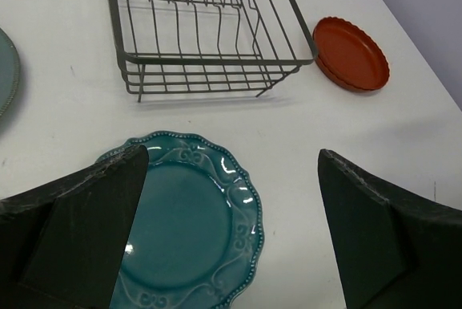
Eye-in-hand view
how far sideways is the dish rack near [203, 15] from the tool tip
Roughly is fine.
Close to 63 millimetres left.
how far sideways is the dark teal scalloped plate near [196, 241] from the tool tip
Roughly is fine.
Close to 46 millimetres left.
how far sideways is the pale grey-teal plate near [2, 54] from the tool tip
Roughly is fine.
Close to 270 millimetres left.
How much further along its pointing direction must the tool tip go to reach the level of the dish rack? Roughly is fine.
Around 383 millimetres forward.
